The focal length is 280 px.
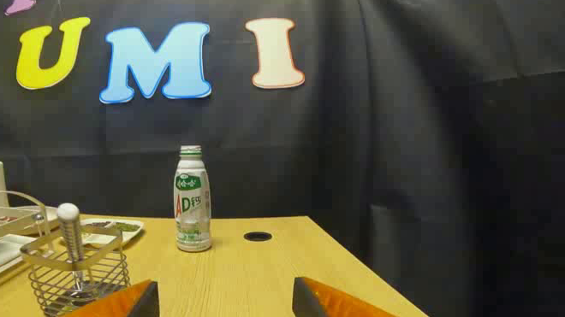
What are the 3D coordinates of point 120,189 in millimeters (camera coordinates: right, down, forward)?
(-468, 100, 713)

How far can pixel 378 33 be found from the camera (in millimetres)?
803

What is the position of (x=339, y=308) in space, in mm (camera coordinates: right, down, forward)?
(29, 77, 109)

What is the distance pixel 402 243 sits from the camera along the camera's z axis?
702mm

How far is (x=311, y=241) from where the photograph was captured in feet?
1.64

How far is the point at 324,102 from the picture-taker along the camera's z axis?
853 millimetres

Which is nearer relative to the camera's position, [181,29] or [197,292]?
[197,292]

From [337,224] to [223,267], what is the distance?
21.50 inches

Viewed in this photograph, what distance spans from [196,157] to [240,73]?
0.48 meters

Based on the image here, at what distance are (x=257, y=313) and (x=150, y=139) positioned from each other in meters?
0.66

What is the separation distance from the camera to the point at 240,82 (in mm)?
809

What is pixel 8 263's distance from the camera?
218mm

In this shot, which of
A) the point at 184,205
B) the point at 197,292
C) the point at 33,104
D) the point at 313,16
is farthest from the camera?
the point at 313,16

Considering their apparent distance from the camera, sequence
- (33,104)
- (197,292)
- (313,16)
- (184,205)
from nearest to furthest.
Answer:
1. (197,292)
2. (184,205)
3. (33,104)
4. (313,16)

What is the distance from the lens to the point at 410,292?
2.102 feet

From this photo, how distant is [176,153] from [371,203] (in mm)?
602

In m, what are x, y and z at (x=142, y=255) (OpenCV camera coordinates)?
(-0.218, 0.179, 0.380)

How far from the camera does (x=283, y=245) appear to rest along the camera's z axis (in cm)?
47.4

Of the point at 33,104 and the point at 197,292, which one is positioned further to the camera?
the point at 33,104

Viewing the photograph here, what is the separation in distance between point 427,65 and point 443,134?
22.3 centimetres

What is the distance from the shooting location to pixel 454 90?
0.60 meters

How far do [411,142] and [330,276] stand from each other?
52.8 centimetres

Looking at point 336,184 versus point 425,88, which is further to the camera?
point 336,184
